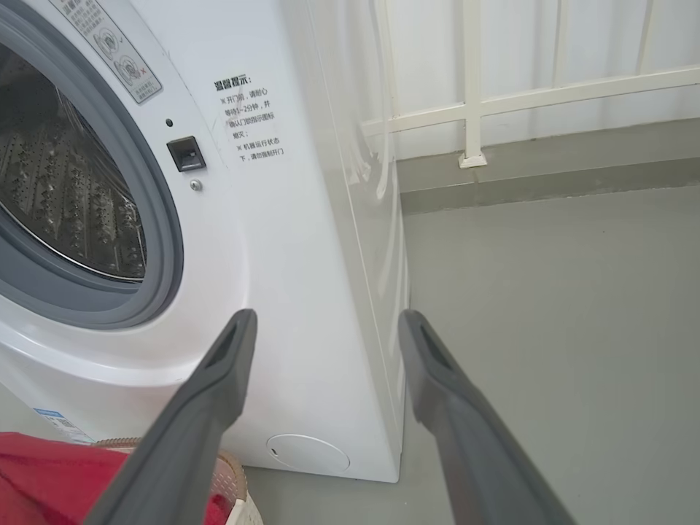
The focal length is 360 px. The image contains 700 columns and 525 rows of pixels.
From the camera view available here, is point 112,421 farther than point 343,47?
Yes

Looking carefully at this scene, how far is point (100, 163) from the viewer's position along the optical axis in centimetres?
58.0

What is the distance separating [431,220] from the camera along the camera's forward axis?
3.193 feet

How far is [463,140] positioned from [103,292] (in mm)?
912

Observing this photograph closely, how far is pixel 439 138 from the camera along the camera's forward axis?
3.252ft

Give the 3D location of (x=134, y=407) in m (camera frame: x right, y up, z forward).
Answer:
(-0.274, -0.185, 0.427)

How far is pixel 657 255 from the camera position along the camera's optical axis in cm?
70.3

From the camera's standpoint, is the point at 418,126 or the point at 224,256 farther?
the point at 418,126

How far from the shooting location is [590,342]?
1.923 ft

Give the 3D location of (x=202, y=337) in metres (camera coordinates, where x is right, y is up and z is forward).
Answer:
(-0.148, -0.076, 0.347)

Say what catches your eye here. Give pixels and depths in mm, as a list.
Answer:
- cream railing (469,81): 856 mm
- white wall (578,36): 810 mm

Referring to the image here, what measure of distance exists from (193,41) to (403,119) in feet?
2.68

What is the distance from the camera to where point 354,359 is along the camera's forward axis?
29.8 cm

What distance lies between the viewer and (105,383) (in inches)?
15.92

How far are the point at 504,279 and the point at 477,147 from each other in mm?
397

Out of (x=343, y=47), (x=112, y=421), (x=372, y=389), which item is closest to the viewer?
(x=343, y=47)

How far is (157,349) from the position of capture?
14.78 inches

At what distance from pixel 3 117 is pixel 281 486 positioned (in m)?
0.64
